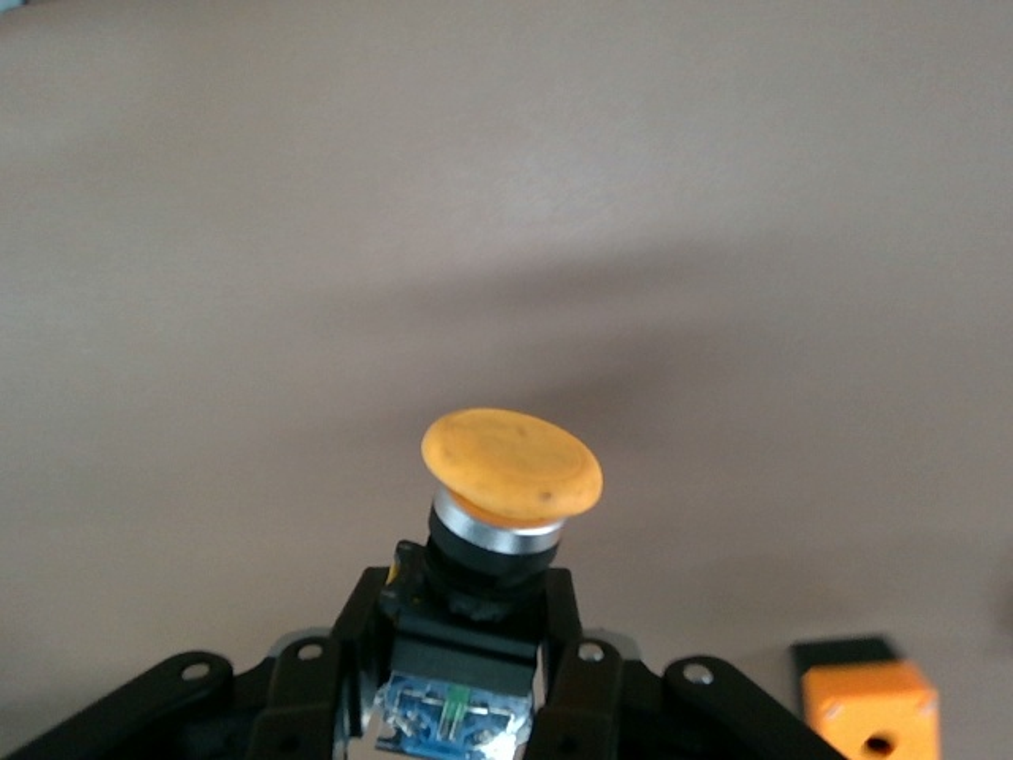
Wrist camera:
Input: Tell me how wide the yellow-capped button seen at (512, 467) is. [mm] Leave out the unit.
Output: 36
